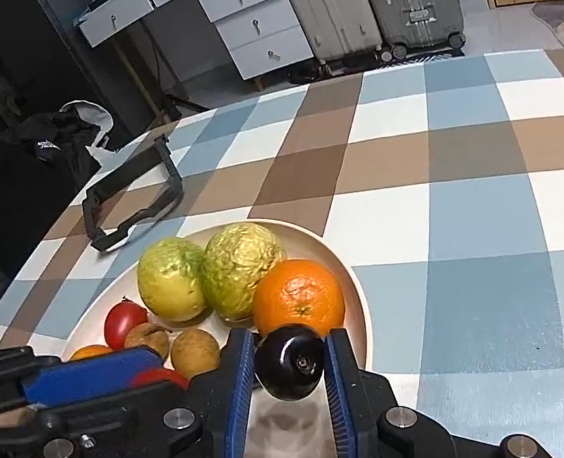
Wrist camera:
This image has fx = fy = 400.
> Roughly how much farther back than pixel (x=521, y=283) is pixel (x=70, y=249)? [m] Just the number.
0.232
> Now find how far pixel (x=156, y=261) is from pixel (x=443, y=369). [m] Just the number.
0.158
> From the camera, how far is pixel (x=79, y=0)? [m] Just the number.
1.685
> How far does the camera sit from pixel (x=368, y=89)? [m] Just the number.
0.374
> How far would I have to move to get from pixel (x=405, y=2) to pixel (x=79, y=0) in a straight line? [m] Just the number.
1.635
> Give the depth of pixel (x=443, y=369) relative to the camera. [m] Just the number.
0.154
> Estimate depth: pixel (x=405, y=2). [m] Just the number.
1.319
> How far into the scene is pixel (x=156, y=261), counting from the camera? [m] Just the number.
0.215
